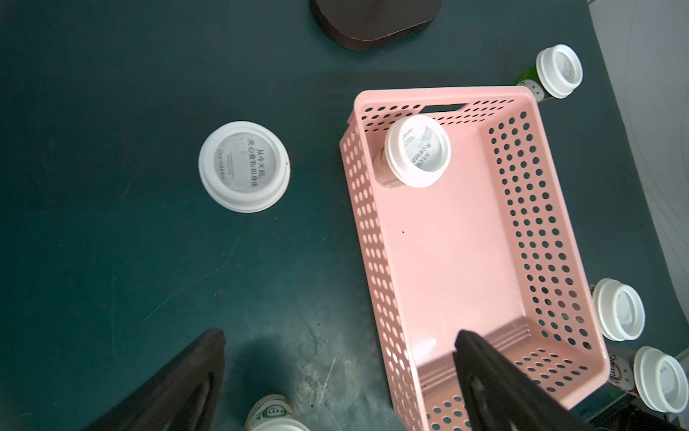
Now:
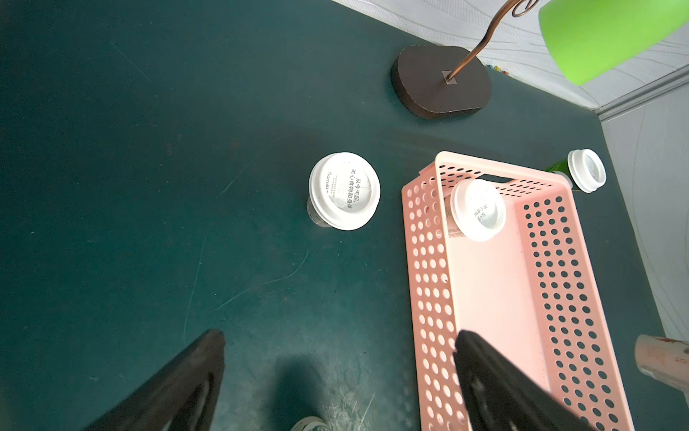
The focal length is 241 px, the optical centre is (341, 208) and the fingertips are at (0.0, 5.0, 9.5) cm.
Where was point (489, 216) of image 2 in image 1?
[433, 155]
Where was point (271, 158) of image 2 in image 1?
[173, 144]
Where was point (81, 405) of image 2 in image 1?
out of view
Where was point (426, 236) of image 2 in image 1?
[363, 194]
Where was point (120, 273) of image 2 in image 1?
[23, 310]
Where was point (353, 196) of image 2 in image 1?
[258, 171]
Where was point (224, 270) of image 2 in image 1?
[143, 280]
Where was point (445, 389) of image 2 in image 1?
[397, 346]
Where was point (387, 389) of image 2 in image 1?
[348, 352]
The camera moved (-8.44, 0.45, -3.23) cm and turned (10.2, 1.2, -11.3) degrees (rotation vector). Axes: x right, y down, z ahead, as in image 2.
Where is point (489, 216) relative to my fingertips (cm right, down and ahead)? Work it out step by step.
Same point in image 1: (433, 155)
Lens distortion: small
Without the rotation = (433, 155) rotated by (-10.2, -1.2, 11.3) degrees = (430, 217)
Parallax in x = 430 − 489 = -59 px
Pixels from centre = 430 − 341 = 89 px
Depth = (focal length × move right − pixels from centre × move ahead) / parallax = (241 × (-8.44) − 89 × (-3.23)) / (-59) = (-2034.04 − (-287.47)) / (-59) = -1746.57 / (-59) = 29.6 cm
Right of the camera = (x − centre x) × depth / focal length = (489 − 341) × 29.6 / 241 = 18.2 cm
Down from the camera = (y − centre y) × depth / focal length = (216 − 208) × 29.6 / 241 = 1.0 cm
From the fingertips = (right, down, depth) − fingertips = (18.2, 1.0, 29.6) − (0.0, 5.0, 9.5) = (18.2, -4.0, 20.1) cm
Between the fingers? no
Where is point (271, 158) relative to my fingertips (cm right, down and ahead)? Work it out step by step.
Same point in image 1: (173, 144)
Lens distortion: small
Without the rotation = (173, 144) rotated by (-10.2, -1.2, 11.3) degrees = (184, 157)
Parallax in x = 184 − 271 = -87 px
Pixels from centre = 184 − 341 = -157 px
Depth = (focal length × move right − pixels from centre × move ahead) / parallax = (241 × (-8.44) − (-157) × (-3.23)) / (-87) = (-2034.04 − 507.11) / (-87) = -2541.15 / (-87) = 29.2 cm
Right of the camera ≈ -8.5 cm
Down from the camera ≈ -5.7 cm
From the fingertips = (right, down, depth) − fingertips = (-8.5, -5.7, 29.2) − (0.0, 5.0, 9.5) = (-8.5, -10.7, 19.7) cm
Between the fingers? no
